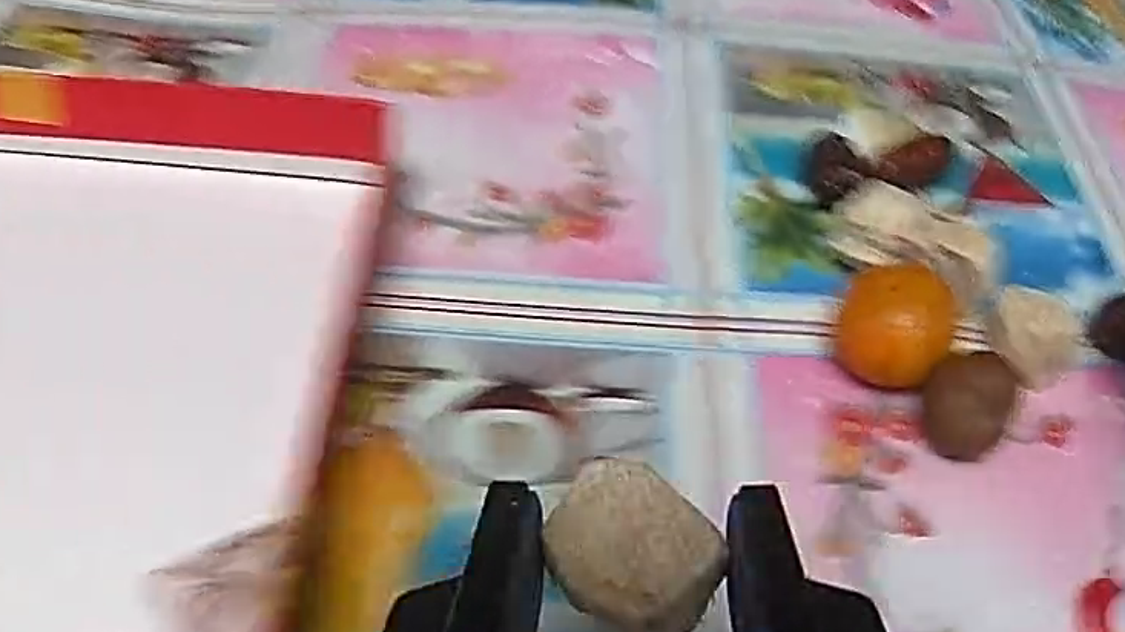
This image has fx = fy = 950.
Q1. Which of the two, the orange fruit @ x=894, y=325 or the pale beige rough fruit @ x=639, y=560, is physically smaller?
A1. pale beige rough fruit

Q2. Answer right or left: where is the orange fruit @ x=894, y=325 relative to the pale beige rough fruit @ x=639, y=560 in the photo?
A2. right

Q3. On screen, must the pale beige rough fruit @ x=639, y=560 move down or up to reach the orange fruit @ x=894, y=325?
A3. up

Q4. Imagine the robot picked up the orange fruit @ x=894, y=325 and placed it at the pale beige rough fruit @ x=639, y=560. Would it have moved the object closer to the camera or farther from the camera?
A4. closer

